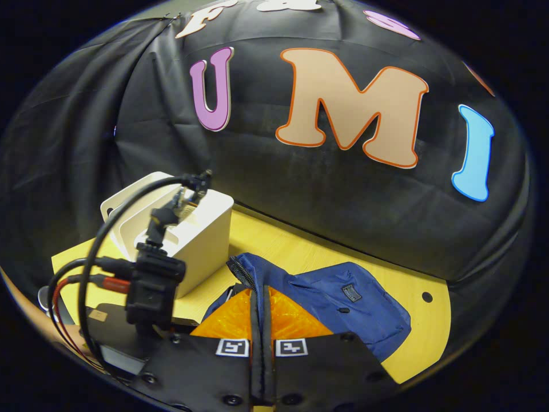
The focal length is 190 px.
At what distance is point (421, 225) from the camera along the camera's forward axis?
0.42 meters

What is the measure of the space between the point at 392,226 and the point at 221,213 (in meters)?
0.48

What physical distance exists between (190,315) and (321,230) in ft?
1.57

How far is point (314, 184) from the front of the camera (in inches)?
20.18

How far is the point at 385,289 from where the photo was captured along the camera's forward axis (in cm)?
42.8

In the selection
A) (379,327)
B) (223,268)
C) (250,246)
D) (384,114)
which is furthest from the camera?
(250,246)

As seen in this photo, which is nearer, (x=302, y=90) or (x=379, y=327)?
(x=379, y=327)

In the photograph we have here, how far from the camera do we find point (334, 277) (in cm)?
39.4

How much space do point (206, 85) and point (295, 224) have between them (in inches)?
24.08

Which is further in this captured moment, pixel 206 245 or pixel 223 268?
pixel 223 268

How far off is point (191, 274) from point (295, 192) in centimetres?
38.8

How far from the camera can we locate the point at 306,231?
657mm

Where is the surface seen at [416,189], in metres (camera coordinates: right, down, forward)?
(0.376, -0.055, 0.383)

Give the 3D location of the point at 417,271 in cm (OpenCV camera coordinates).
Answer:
(54.8, 27.1, 50.4)

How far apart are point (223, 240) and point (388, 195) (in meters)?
0.44

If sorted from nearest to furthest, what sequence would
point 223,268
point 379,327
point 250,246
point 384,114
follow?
point 379,327
point 384,114
point 223,268
point 250,246

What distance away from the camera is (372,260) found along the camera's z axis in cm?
54.9

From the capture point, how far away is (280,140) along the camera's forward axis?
468mm

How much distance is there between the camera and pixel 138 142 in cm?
56.4

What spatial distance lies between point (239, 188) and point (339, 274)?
45.1 cm

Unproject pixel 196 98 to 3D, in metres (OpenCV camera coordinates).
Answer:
(-0.246, -0.402, 0.466)

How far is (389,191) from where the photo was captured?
0.42 m
